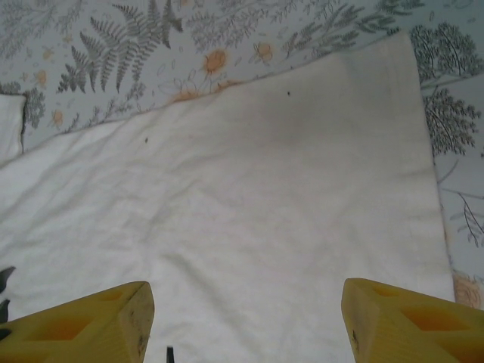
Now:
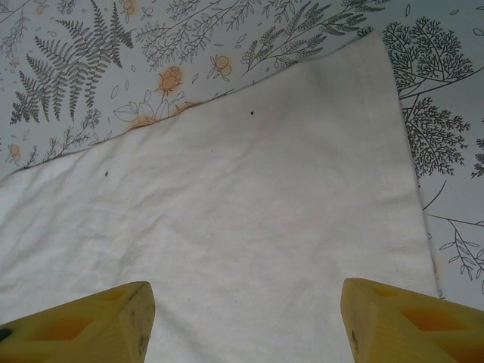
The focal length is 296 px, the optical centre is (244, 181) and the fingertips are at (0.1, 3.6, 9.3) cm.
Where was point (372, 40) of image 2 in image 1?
[400, 38]
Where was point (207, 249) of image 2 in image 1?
[237, 211]
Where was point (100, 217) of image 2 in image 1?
[135, 179]
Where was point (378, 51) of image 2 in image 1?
[405, 48]
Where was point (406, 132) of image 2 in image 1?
[425, 118]
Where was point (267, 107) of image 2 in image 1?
[302, 90]
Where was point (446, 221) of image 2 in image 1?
[457, 195]
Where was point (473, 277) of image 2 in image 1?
[478, 244]
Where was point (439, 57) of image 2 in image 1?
[457, 56]
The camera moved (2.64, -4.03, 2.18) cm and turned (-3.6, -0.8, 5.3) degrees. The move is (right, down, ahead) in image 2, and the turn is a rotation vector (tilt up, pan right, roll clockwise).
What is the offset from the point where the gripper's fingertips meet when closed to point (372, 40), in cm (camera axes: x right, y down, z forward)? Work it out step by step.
Same point in image 1: (400, 38)
Lens distortion: small
Without the rotation = (400, 38) rotated by (3.6, 0.8, -5.3) degrees = (396, -2)
Disparity in y = -2 − 40 = -42 px
Pixels from centre = -2 − 181 = -183 px
Depth = (focal length × move down − pixels from centre × move ahead) ÷ disparity = (296 × (-4.03) − (-183) × 2.18) ÷ (-42) = (-1192.88 − (-398.94)) ÷ (-42) = -793.94 ÷ (-42) = 18.9 cm
Right of the camera ≈ 8.3 cm
Down from the camera ≈ -9.1 cm
Offset = (right, down, depth) − fingertips = (8.3, -9.1, 18.9) − (0.1, 3.6, 9.3) = (8.2, -12.7, 9.6) cm
Between the fingers? no
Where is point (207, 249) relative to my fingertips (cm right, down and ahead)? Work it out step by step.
Same point in image 1: (237, 211)
Lens distortion: small
Without the rotation = (237, 211) rotated by (3.6, 0.8, -5.3) degrees = (243, 193)
Disparity in y = 193 − 249 = -56 px
Pixels from centre = 193 − 181 = 12 px
Depth = (focal length × move down − pixels from centre × move ahead) ÷ disparity = (296 × (-4.03) − 12 × 2.18) ÷ (-56) = (-1192.88 − 26.16) ÷ (-56) = -1219.04 ÷ (-56) = 21.8 cm
Right of the camera = (x − centre x) × depth ÷ focal length = (207 − 244) × 21.8 ÷ 296 = -2.7 cm
Down from the camera = (y − centre y) × depth ÷ focal length = (249 − 181) × 21.8 ÷ 296 = 5.0 cm
Offset = (right, down, depth) − fingertips = (-2.7, 5.0, 21.8) − (0.1, 3.6, 9.3) = (-2.8, 1.4, 12.5) cm
Between the fingers? no
